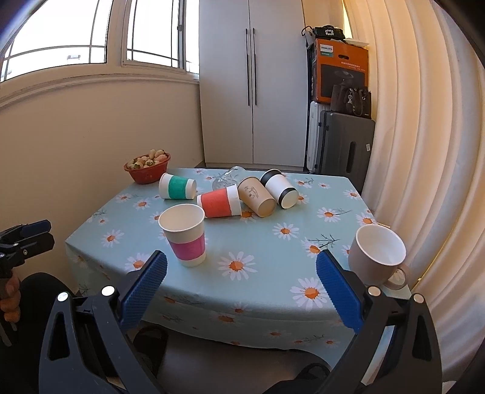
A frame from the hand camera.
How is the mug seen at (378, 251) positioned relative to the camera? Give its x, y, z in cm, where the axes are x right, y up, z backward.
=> [25.0, -9.0, -26.0]
